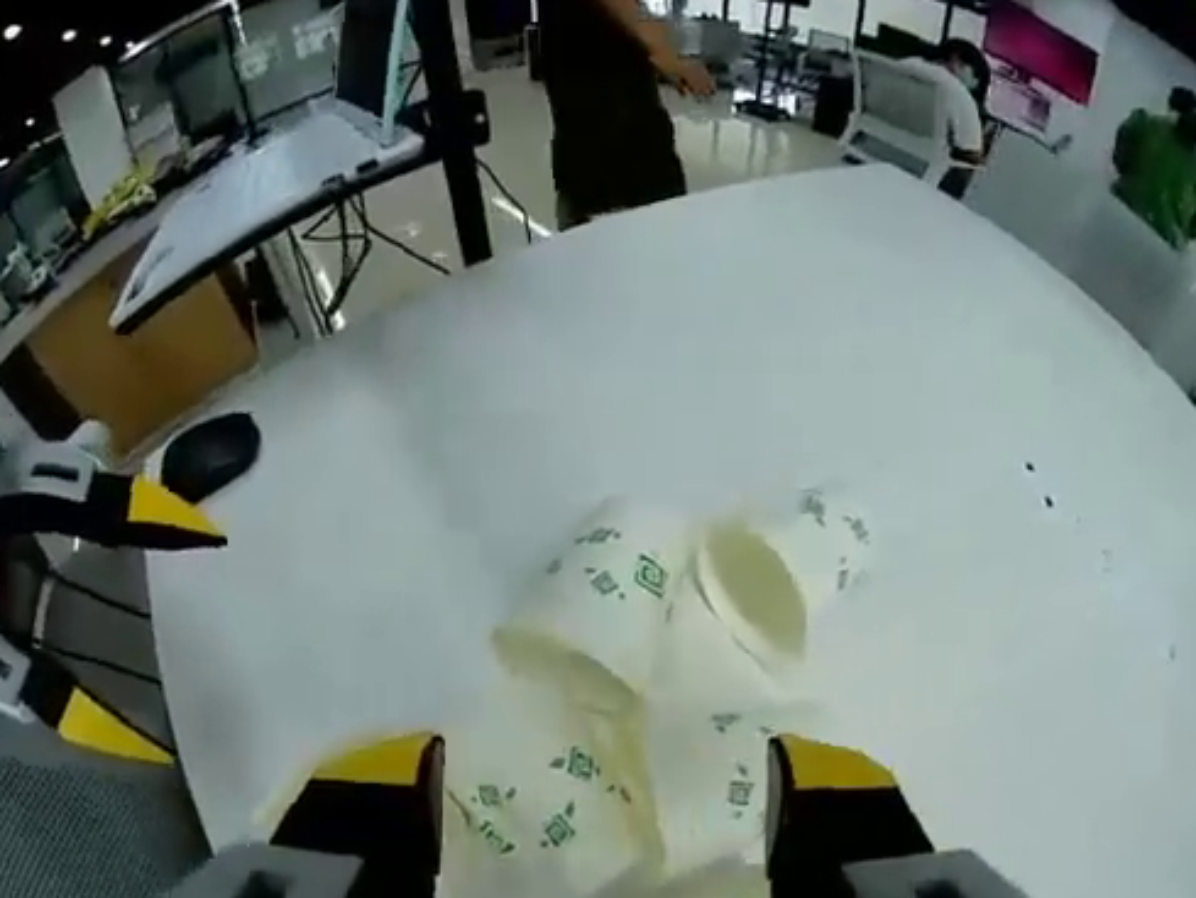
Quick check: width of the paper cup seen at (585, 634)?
around 5.4 centimeters
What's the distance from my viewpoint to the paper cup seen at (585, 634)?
around 18.6 centimeters
